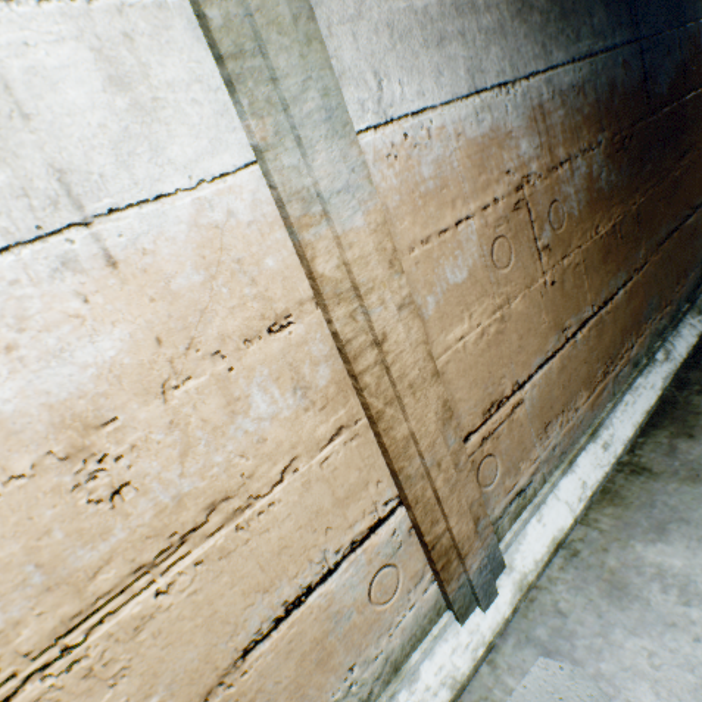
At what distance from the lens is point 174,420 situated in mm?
981

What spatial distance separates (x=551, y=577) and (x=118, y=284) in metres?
1.66

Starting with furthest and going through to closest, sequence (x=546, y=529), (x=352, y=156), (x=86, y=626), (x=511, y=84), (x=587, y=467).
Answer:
(x=587, y=467), (x=546, y=529), (x=511, y=84), (x=352, y=156), (x=86, y=626)

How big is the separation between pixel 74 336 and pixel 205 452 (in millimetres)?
336

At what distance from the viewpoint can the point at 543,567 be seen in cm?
168

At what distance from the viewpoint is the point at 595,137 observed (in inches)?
72.8

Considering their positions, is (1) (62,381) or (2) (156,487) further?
(2) (156,487)

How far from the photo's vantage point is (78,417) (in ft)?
2.91

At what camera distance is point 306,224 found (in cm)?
107

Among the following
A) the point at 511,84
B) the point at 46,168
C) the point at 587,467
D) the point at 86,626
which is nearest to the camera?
the point at 46,168

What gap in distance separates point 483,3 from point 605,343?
1428 mm

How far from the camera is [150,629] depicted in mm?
993

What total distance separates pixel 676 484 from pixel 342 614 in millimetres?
1405

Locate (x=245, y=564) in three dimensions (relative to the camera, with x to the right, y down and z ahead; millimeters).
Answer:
(-232, 477, 1099)

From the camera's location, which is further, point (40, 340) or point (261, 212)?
point (261, 212)

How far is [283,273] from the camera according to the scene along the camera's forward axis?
109 centimetres

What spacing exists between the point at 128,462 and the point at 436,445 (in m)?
0.78

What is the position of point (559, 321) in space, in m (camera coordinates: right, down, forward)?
(0.83, -0.12, 1.79)

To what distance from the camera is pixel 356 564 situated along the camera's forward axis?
4.23 feet

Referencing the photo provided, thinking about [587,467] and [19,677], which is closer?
[19,677]

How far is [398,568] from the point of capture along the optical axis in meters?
1.38

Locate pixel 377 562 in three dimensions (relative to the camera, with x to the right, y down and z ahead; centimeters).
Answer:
(8, 59, 133)

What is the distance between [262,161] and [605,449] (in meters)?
1.82
